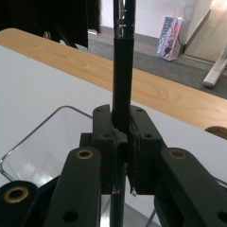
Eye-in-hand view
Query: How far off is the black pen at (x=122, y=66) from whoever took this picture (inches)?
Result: around 3.4in
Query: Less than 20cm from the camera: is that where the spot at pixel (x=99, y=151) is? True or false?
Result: true
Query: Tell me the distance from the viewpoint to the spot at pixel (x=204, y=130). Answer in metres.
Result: around 0.290m
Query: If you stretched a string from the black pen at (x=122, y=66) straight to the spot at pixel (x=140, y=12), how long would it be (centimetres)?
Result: around 169.6cm
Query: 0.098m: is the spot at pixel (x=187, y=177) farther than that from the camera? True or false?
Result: false
